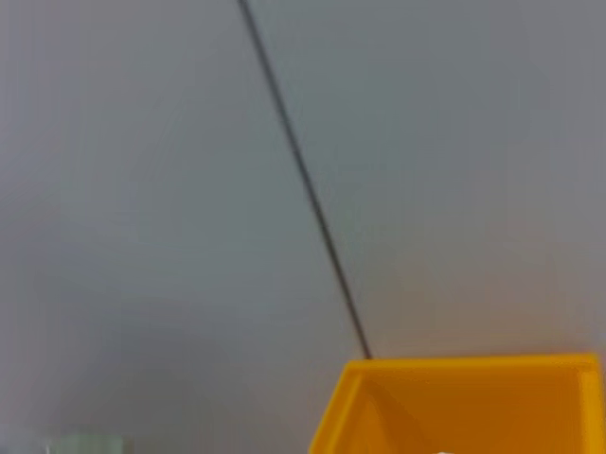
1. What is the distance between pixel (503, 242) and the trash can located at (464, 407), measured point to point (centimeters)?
10.2 centimeters
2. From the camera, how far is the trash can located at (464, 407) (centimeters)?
32.6 centimeters
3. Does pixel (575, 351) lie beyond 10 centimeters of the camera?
Yes
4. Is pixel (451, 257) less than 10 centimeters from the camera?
No
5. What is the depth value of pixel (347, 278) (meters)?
0.330 meters
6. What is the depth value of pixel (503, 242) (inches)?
11.3 inches
